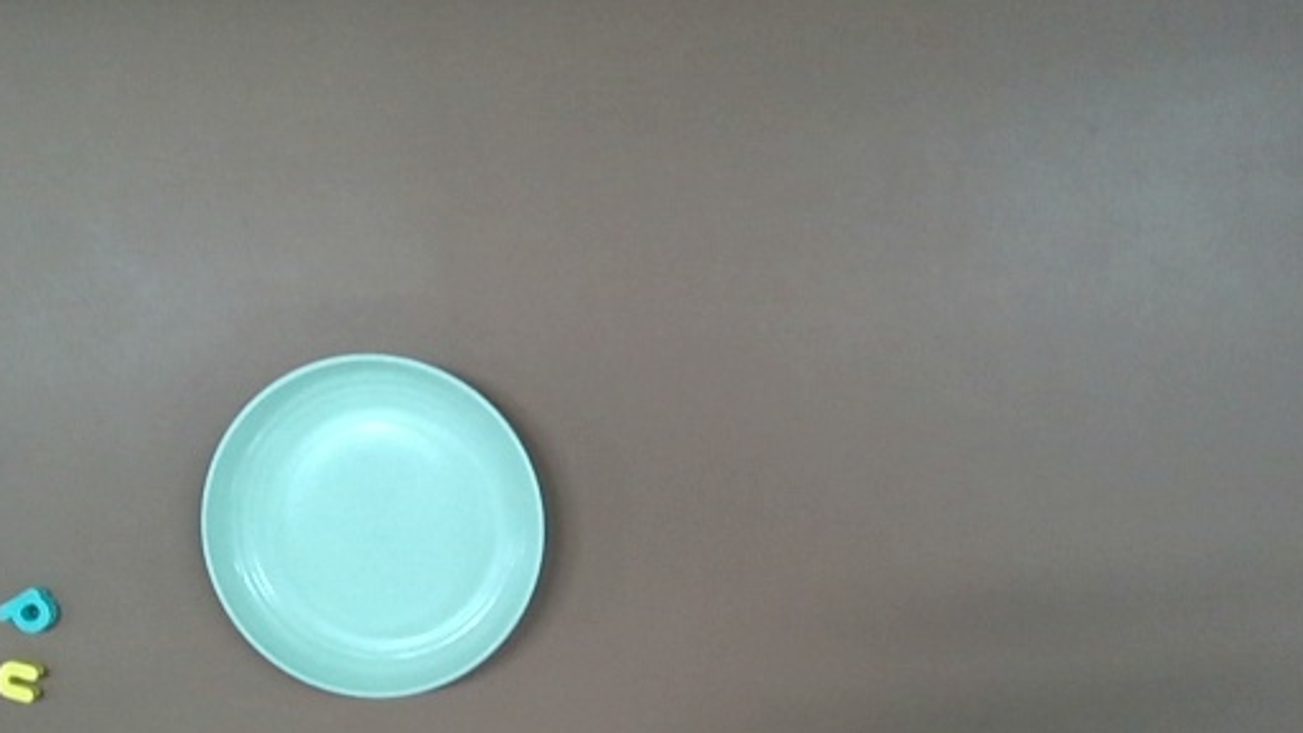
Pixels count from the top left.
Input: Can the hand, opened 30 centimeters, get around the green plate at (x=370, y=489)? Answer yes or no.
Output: Yes.
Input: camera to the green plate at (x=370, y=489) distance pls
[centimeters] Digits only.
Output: 58.3
